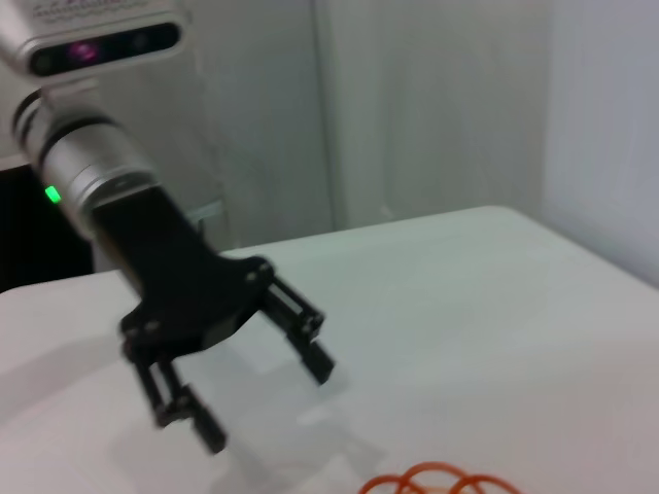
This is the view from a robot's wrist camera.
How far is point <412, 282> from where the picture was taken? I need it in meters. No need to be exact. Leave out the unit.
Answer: 0.56
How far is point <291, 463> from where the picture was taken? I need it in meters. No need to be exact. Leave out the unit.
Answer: 0.37
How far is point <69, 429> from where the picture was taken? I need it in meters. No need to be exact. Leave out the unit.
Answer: 0.40
